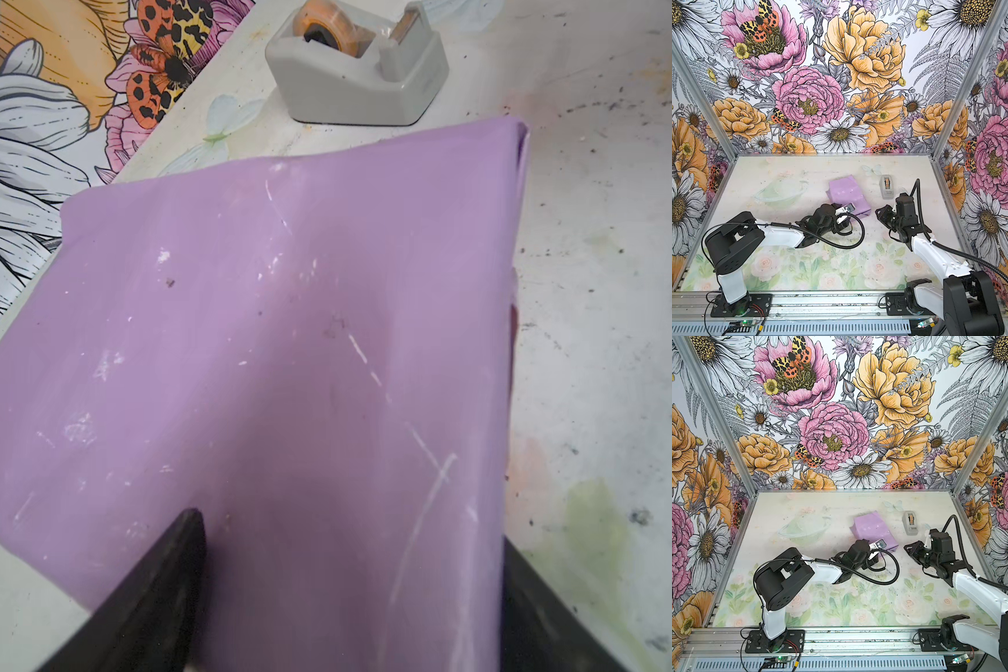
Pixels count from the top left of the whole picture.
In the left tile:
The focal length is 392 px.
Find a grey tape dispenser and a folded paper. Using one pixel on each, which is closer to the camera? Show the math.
Grey tape dispenser: pixel (358, 77), depth: about 24.3 cm
Folded paper: pixel (273, 368), depth: about 10.8 cm
Comparison: 10.8 < 24.3
Closer: folded paper
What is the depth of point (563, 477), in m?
0.14
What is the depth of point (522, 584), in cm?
6.9
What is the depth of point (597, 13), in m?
0.22
